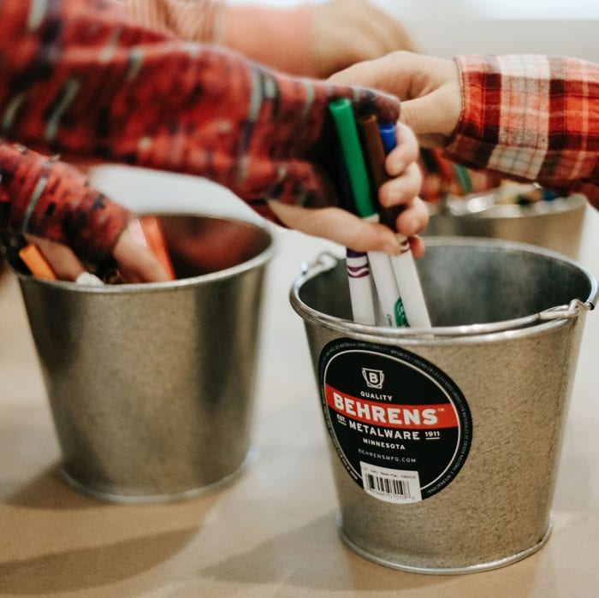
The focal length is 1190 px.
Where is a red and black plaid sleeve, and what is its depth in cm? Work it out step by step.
Position in the image: (530, 120)
Opposite edges: (455, 60), (597, 157)
Span in pixels = sqrt((597 - 455)^2 + (157 - 60)^2) = 172 px
Actual span ≈ 10.0 cm
Depth = focal length * actual span / span in pixels = 1190 * 10.0 / 172 = 69.2 cm
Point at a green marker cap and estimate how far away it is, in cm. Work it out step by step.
Position in the image: (352, 156)
Opposite edges: (339, 99), (367, 217)
Span in pixels = sqrt((367 - 339)^2 + (217 - 99)^2) = 121 px
Actual span ≈ 5.8 cm
Depth = focal length * actual span / span in pixels = 1190 * 5.8 / 121 = 57.0 cm
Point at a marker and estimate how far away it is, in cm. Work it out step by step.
Position in the image: (366, 210)
Opposite edges: (339, 100), (395, 326)
Span in pixels = sqrt((395 - 339)^2 + (326 - 100)^2) = 233 px
Actual span ≈ 11.3 cm
Depth = focal length * actual span / span in pixels = 1190 * 11.3 / 233 = 57.7 cm
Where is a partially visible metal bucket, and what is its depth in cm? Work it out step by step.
Position in the image: (449, 405)
Opposite edges: (416, 571), (485, 240)
Span in pixels = sqrt((485 - 416)^2 + (571 - 240)^2) = 338 px
Actual span ≈ 18.1 cm
Depth = focal length * actual span / span in pixels = 1190 * 18.1 / 338 = 63.7 cm
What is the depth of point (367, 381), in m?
0.618
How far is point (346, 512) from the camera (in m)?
0.681
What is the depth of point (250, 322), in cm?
76.5
